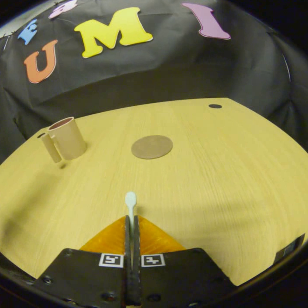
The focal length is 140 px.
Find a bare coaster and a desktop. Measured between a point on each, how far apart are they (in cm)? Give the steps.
Bare coaster: at (152, 146), depth: about 32.5 cm
Desktop: at (211, 177), depth: about 21.2 cm
Difference across the image: about 11.3 cm
Depth difference = 32.5 - 21.2 = 11.3 cm
Total distance = sqrt(difference across the image^2 + depth difference^2) = sqrt(11.3^2 + 11.3^2) = 16.0 cm
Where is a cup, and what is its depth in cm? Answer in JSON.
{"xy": [67, 137], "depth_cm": 31.0}
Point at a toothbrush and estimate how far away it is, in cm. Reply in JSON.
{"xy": [130, 200], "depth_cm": 14.5}
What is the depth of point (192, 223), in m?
0.156
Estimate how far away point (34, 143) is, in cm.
57.2
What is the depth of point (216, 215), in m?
0.153
